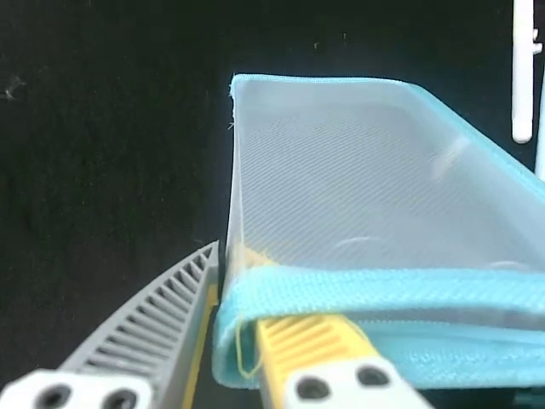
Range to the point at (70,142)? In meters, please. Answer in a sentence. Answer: Looking through the camera, the point at (70,142) is about 0.348 m away.
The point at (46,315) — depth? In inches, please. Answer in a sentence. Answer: The distance from the camera to the point at (46,315) is 12.0 in.
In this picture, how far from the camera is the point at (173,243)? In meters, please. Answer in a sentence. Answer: The distance between the lens and the point at (173,243) is 0.304 m.
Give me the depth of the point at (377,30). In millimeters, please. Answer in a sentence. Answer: In camera coordinates, the point at (377,30) has a depth of 328 mm.
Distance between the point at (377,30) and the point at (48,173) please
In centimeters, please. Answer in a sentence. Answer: The distance separating the point at (377,30) and the point at (48,173) is roughly 31.2 cm.
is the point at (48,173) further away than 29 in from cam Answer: No
